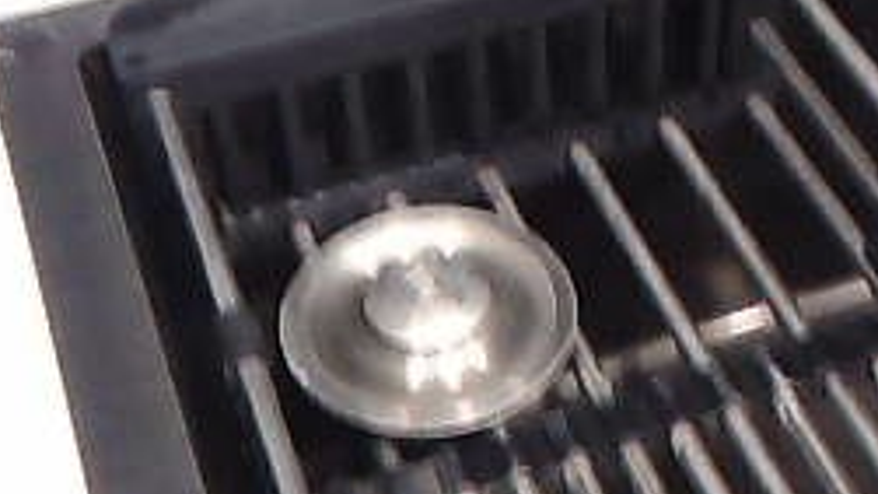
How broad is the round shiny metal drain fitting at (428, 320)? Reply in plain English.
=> Just about 0.085 meters.
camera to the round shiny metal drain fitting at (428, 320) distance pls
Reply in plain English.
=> Its depth is about 0.452 meters.
